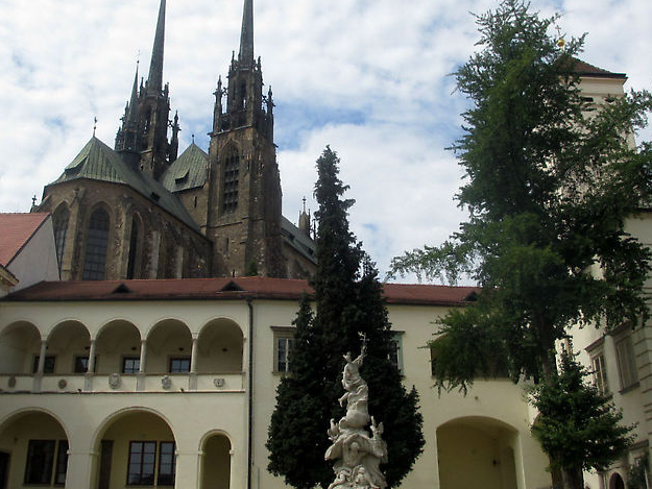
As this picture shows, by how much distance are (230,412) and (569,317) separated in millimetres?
14346

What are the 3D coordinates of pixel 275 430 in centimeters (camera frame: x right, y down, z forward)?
(-165, 605, 2581)

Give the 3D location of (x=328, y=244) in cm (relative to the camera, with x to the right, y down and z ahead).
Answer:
(7, -1, 2769)

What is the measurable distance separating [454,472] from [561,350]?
7.56m

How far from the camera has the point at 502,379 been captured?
31.0 metres

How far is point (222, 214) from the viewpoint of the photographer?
70235 mm

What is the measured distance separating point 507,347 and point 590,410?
100 inches

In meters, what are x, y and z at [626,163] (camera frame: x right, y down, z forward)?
(7.56, -2.06, 19.99)

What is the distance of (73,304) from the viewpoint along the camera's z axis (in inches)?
1249

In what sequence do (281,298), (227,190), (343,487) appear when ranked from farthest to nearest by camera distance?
(227,190) > (281,298) > (343,487)

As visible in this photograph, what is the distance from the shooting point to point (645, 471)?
21905 mm

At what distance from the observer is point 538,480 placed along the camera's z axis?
97.3 ft

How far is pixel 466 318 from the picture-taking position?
2050 cm

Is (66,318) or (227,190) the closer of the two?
(66,318)

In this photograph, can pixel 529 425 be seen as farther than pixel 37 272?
No

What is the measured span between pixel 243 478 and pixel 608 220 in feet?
52.4

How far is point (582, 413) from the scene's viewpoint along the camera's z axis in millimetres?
18995

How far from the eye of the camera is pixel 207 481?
102ft

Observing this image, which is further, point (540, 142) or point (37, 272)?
point (37, 272)

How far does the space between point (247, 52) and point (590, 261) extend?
2482 inches

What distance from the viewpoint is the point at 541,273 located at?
18937 mm

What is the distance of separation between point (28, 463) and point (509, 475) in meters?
19.2

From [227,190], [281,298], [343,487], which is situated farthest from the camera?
[227,190]
